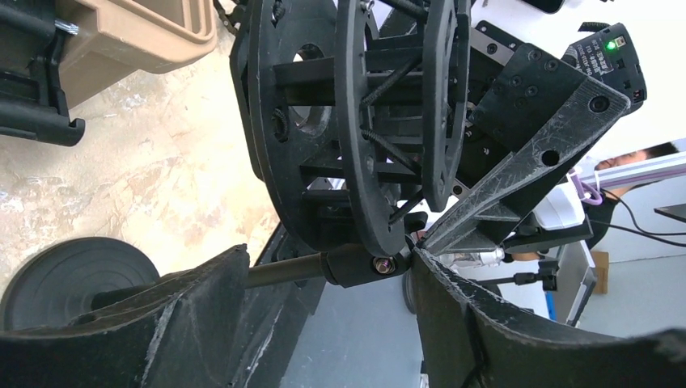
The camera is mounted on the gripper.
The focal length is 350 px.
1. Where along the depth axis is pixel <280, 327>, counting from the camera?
Its depth is about 44.4 cm.
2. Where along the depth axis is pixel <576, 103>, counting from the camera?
Its depth is about 15.9 cm.
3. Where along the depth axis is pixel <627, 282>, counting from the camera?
Its depth is about 243.2 cm.
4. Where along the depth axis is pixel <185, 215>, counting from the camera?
Its depth is about 37.2 cm.
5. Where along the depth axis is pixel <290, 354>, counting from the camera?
Its depth is about 44.8 cm.
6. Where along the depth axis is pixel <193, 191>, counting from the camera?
Its depth is about 38.8 cm.
